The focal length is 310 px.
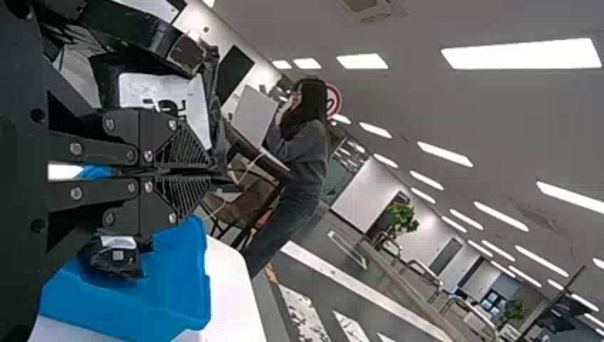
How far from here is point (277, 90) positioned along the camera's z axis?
22.573ft

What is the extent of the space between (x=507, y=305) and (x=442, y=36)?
5574mm

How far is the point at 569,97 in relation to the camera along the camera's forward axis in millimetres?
2449

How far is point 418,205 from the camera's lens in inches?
247.38

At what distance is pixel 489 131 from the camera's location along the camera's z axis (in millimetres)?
3683

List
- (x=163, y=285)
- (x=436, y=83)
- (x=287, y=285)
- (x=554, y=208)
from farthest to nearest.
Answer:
(x=554, y=208)
(x=436, y=83)
(x=287, y=285)
(x=163, y=285)

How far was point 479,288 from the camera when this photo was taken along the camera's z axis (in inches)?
240.16

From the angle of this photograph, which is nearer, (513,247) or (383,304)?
(383,304)

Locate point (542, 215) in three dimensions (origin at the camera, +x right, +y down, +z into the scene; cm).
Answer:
(357.7, 70.0, 464.8)

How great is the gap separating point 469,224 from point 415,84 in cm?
381.1

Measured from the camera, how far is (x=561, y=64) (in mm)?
2152

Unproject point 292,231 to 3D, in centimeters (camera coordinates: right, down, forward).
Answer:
(-8.6, 39.5, 197.8)

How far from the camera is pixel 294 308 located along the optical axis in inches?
103.35

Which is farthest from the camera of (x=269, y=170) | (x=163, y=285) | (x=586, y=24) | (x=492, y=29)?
(x=492, y=29)

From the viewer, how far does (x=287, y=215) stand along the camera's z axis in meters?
1.916

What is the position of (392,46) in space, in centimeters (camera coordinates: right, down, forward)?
(99.0, -142.0, 353.9)

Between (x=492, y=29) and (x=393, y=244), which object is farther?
(x=393, y=244)

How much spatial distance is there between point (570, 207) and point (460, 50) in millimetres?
2709

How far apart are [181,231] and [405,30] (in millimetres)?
3217

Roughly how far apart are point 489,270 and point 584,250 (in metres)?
1.816

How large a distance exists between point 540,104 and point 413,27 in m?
1.345

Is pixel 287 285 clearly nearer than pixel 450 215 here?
Yes

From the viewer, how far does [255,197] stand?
7.258ft
